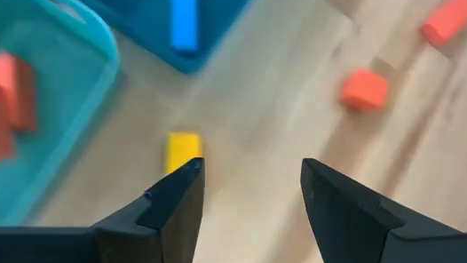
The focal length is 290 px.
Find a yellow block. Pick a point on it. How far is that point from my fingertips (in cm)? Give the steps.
Where the fingertips would meet: pixel (258, 172), depth: about 11.0 cm
Yellow block: pixel (183, 150), depth: about 26.0 cm
Forward = object depth - fingertip depth = 26.0 - 11.0 = 15.0 cm
Right of the fingertips: about -5.4 cm
Down from the fingertips: about 0.6 cm
Distance = sqrt(forward^2 + right^2 + down^2) = sqrt(15.0^2 + (-5.4)^2 + 0.6^2) = 16.0 cm
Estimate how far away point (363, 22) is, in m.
0.308
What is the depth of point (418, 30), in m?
0.315
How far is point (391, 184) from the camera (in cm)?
28.9
